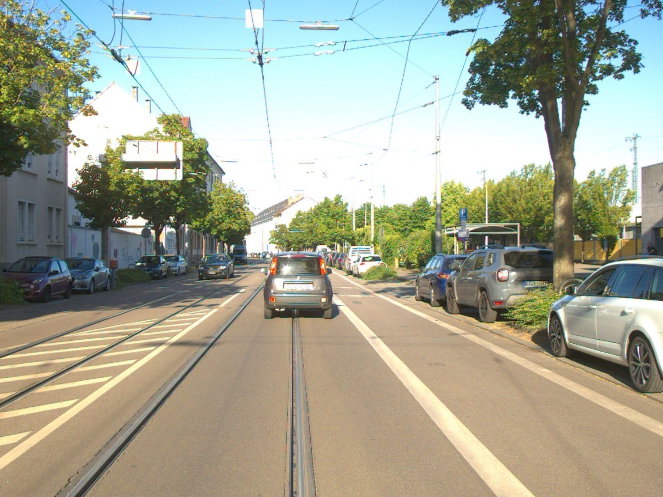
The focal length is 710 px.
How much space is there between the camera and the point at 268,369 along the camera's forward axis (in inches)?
366

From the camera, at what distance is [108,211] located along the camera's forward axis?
34256 millimetres

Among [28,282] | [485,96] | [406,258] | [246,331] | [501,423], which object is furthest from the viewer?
[406,258]

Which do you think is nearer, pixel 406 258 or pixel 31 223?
pixel 31 223

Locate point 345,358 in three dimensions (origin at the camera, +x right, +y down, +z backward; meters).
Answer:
(0.20, 1.53, -10.46)

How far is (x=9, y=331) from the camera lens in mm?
13914

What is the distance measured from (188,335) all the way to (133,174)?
23.2 metres

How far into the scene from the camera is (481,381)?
8793mm

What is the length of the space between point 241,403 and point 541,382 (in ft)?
12.2

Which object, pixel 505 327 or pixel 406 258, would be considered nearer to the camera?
pixel 505 327

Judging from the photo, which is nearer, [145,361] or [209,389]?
[209,389]

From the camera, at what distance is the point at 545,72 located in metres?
12.0

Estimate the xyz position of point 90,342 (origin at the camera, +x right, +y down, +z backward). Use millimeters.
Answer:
(-4212, 1563, -12379)

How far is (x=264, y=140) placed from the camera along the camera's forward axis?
2563 cm

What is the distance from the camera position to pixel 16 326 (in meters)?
15.0

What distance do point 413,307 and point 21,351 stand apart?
39.0 ft

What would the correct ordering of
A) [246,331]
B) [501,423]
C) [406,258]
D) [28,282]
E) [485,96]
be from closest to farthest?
[501,423] < [246,331] < [485,96] < [28,282] < [406,258]

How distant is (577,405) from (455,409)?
1272 mm

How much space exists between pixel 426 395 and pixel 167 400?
2.79m

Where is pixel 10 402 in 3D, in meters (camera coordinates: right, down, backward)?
(-3.36, 1.54, -7.38)

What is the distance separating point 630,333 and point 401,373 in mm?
2793

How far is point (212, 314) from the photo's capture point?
17658 millimetres

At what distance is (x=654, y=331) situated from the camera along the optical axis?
794cm
